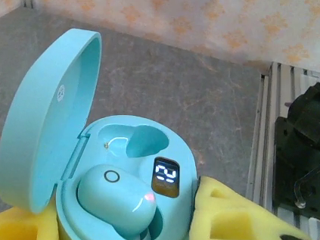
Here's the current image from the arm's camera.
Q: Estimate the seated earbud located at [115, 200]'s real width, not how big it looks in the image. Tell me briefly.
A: About 1.3 centimeters.
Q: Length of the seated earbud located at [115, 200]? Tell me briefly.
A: Roughly 2.0 centimeters.
